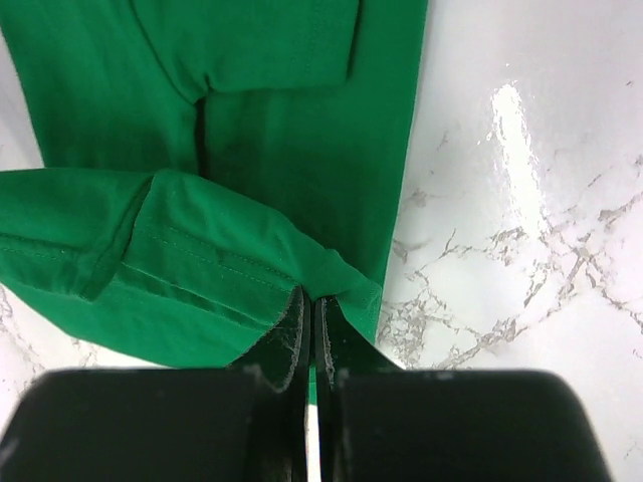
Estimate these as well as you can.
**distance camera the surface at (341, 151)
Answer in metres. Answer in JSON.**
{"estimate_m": 0.177}

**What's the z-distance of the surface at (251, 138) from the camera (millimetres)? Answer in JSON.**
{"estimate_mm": 185}

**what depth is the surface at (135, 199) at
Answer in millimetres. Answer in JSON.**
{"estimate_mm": 170}

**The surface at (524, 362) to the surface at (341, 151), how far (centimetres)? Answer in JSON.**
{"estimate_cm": 14.5}

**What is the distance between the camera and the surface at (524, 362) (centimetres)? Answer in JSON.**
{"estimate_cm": 20.3}

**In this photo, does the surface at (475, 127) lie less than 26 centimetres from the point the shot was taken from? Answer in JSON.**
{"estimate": true}

